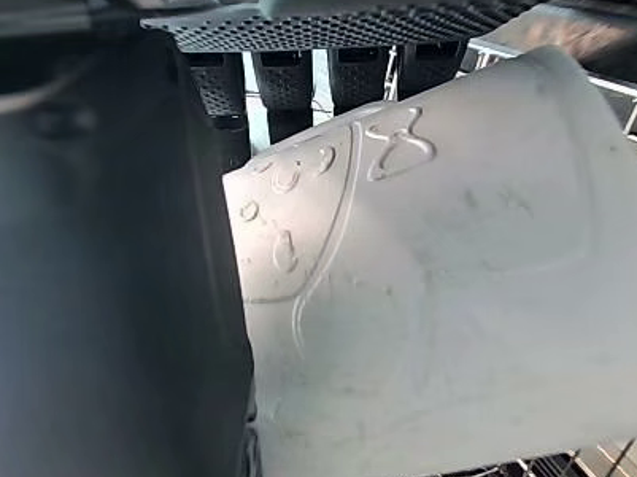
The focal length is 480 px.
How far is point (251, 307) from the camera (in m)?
0.085
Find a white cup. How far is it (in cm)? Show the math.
Location: (482, 277)
Edge pixels: (431, 90), (500, 461)
Size in the image = sqrt((500 - 431)**2 + (461 - 90)**2) = 377 px
True size ~ 6.1 cm
Depth = focal length * true size / size in the image = 480 * 6.1 / 377 = 7.8 cm
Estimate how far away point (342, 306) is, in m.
0.079
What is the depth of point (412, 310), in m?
0.075
